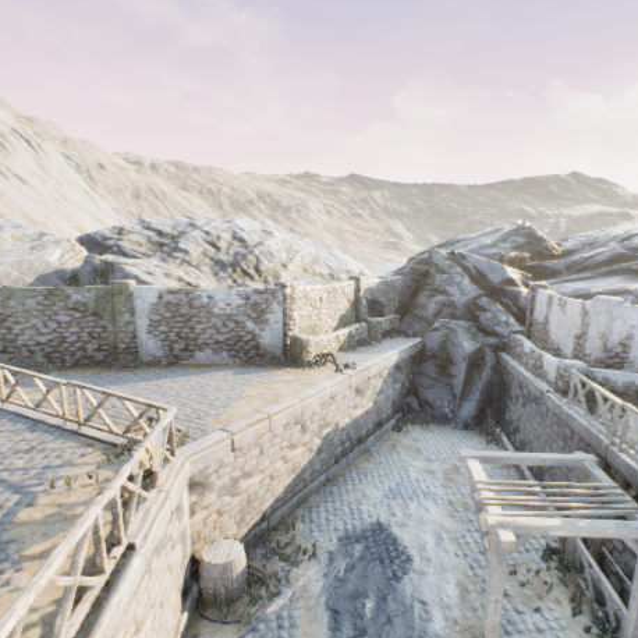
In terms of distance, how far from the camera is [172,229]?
28.4 meters

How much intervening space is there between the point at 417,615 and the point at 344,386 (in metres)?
7.73

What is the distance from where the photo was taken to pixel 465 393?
19.9 m

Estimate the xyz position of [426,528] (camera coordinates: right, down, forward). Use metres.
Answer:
(3.14, 6.10, 12.21)

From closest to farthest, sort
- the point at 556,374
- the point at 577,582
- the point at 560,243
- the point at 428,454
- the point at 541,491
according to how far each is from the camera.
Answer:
the point at 541,491, the point at 577,582, the point at 556,374, the point at 428,454, the point at 560,243

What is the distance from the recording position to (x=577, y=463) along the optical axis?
9775mm

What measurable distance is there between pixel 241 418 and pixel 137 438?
2.69 metres

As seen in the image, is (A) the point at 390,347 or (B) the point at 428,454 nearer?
(B) the point at 428,454

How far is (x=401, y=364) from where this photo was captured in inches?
799

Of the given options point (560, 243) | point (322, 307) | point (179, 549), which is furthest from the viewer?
point (560, 243)

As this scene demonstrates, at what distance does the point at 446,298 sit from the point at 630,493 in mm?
14271

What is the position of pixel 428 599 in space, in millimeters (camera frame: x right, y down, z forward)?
(2523, 6478, 9572)

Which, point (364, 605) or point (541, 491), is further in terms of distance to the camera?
point (364, 605)

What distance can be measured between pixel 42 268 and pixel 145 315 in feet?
21.0

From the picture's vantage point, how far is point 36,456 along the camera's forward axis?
10257 mm

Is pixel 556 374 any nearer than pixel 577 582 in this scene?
No

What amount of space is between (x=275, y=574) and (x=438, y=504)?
18.6ft

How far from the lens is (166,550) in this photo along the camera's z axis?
8368mm

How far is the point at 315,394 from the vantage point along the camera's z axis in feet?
46.4

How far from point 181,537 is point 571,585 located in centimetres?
915

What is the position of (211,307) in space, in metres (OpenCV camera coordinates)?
(-4.08, -0.37, 17.94)

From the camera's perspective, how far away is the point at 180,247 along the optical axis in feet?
83.6

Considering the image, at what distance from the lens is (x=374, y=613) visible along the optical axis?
9.28m
